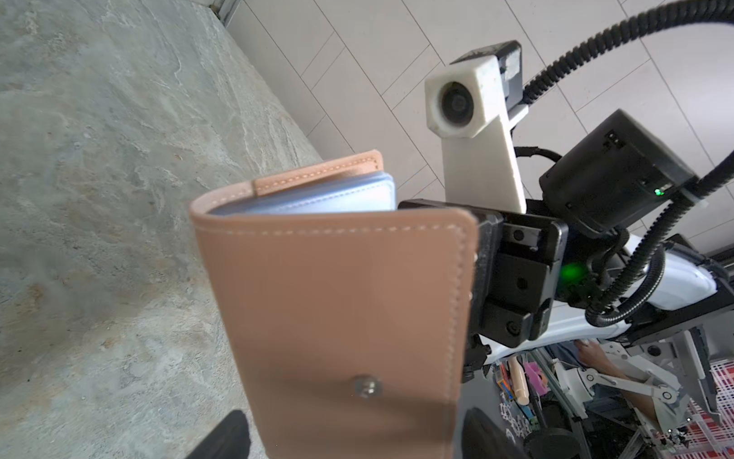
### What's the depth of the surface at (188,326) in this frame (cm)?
approx. 29.8 cm

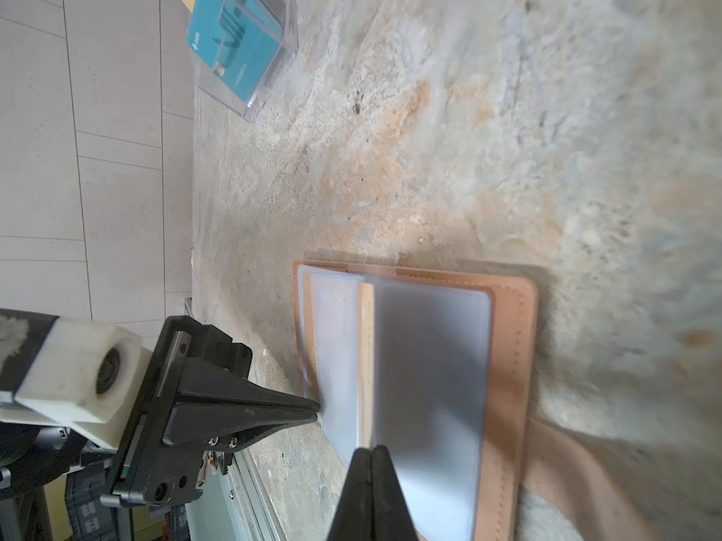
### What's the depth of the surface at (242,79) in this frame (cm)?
approx. 27.1 cm

